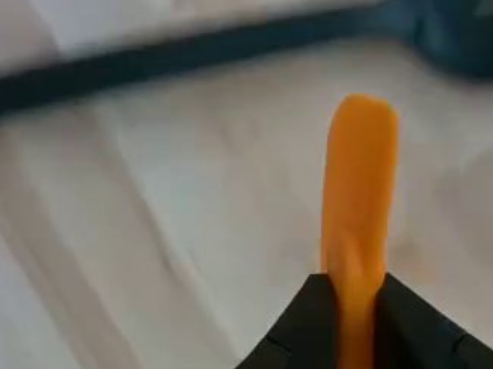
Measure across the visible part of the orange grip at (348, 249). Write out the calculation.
Physical size ≈ 1.3 cm
Edges: (322, 247), (383, 253)
Size in pixels = sqrt((383 - 322)^2 + (253 - 247)^2) = 61 px
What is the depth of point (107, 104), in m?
0.214
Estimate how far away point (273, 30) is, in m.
0.184
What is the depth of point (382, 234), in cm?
9.7
